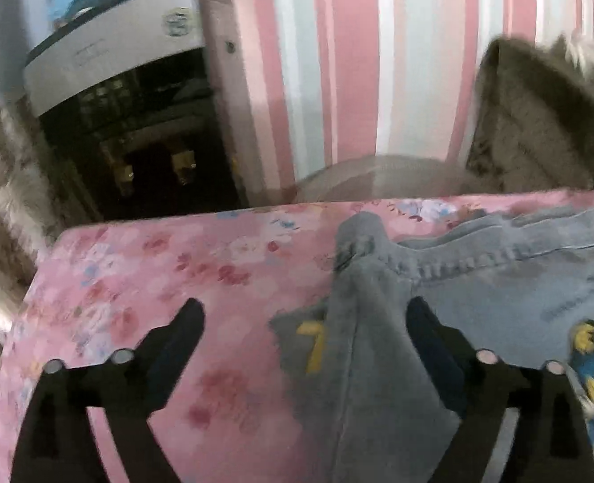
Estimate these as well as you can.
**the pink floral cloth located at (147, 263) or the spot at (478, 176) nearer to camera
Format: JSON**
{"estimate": "pink floral cloth located at (147, 263)"}

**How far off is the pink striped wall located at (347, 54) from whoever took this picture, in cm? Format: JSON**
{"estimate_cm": 54.3}

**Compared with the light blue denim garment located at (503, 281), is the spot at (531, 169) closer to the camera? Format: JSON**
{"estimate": false}

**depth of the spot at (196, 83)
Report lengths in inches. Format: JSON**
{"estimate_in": 12.3}

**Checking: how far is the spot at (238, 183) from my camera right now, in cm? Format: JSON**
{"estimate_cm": 46.6}

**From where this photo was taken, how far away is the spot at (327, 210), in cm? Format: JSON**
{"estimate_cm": 28.1}

